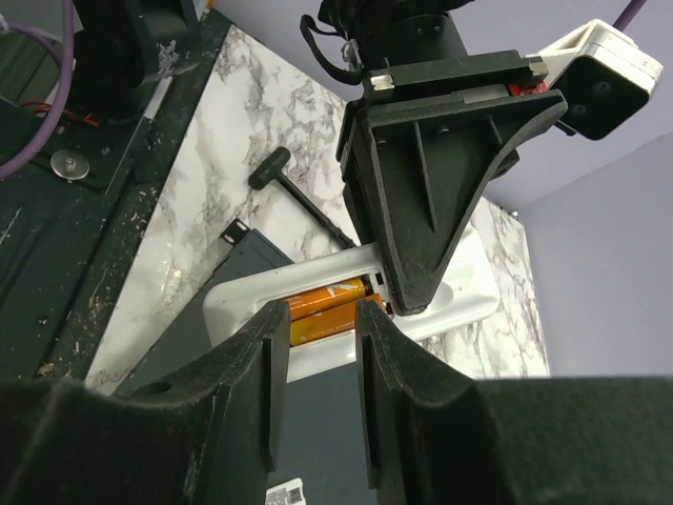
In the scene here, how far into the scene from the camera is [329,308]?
17.9cm

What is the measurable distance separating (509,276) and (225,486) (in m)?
0.80

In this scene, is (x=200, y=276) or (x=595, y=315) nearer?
(x=200, y=276)

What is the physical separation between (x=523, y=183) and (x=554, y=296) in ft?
0.81

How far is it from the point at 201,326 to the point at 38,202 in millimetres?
174

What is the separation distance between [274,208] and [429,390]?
45.0 cm

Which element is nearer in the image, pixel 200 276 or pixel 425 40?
pixel 425 40

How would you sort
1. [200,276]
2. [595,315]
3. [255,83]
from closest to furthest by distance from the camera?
1. [200,276]
2. [255,83]
3. [595,315]

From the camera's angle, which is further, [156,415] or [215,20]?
[215,20]

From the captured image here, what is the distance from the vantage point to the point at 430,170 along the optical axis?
0.18 m

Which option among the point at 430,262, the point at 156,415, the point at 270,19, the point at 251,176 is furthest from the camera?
the point at 270,19

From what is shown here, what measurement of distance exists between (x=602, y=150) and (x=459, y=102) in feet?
2.53

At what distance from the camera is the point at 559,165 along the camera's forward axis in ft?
2.72

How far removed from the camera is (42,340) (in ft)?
1.03

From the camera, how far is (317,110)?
2.048 ft

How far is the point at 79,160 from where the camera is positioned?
14.80 inches

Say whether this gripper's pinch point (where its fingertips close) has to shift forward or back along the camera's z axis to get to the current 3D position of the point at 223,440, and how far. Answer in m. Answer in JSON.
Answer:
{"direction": "back", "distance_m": 0.088}

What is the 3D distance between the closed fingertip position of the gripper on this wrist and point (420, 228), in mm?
59

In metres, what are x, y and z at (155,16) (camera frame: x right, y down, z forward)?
(-0.143, -0.185, 0.316)

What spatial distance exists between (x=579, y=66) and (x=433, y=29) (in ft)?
0.24

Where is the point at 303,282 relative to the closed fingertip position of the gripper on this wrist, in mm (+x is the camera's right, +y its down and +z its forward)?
(-9, -8, 29)

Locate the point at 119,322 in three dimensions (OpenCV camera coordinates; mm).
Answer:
(-188, 58, 351)

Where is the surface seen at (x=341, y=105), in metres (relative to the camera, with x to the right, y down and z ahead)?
(0.003, -0.241, 0.667)

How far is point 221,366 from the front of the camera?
0.280ft

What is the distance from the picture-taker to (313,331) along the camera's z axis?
17.3 centimetres

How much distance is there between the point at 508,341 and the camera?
0.70 metres

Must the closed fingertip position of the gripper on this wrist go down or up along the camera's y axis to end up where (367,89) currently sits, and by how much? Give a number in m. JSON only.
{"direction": "up", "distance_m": 0.089}
